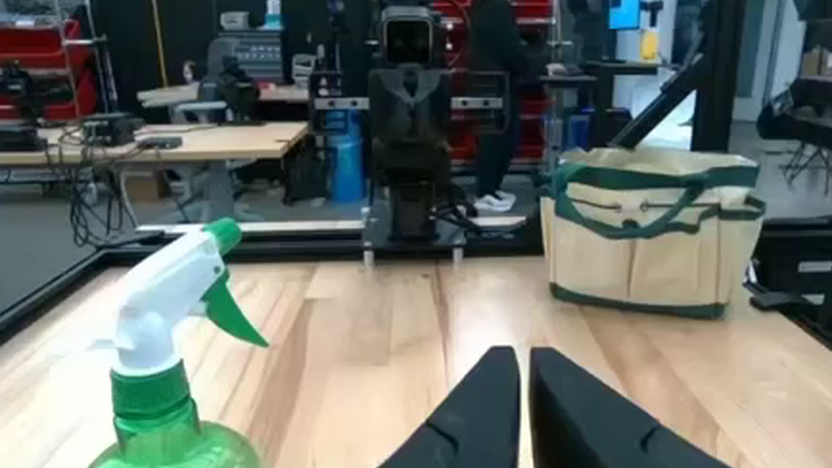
The gap between the jaw tips and the bottle located at (177, 455) is about 21.2 centimeters.
The sideways correction needed to align the end effector with the green nozzle cap located at (227, 234) is 12.5 centimeters left.
